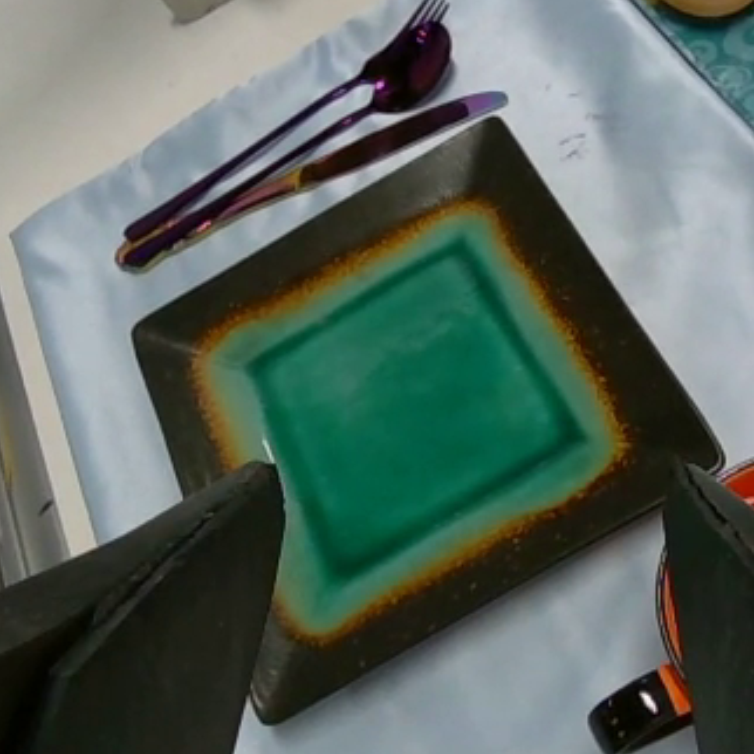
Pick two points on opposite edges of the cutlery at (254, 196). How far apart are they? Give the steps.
Actual span ≈ 21.9 cm
Opposite edges: (116, 259), (487, 91)
Span in pixels = √((487 - 116)² + (259 - 91)²) = 407 px
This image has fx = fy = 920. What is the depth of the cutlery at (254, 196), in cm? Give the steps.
Depth = focal length · actual span / span in pixels = 920 · 21.9 / 407 = 49.5 cm
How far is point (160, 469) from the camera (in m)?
0.43
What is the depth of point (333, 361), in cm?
42.4
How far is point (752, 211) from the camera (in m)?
0.40
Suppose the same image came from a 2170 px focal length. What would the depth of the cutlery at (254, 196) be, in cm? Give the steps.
Depth = focal length · actual span / span in pixels = 2170 · 21.9 / 407 = 116.8 cm
